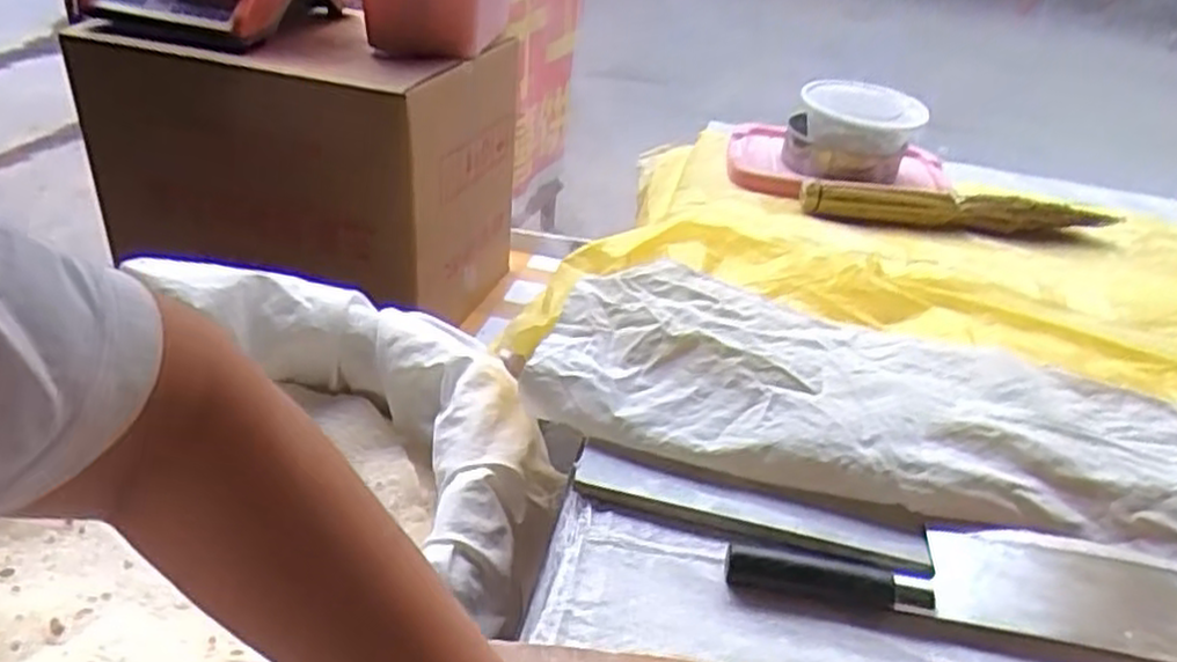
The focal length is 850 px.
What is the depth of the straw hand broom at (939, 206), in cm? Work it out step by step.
Edges: (798, 196), (1121, 221)
Actual size ≈ 36.2 cm
Apparent size = √((1121 − 798)² + (221 − 196)²) = 324 px
Depth = focal length × actual size / apparent size = 850 × 36.2 / 324 = 95.0 cm
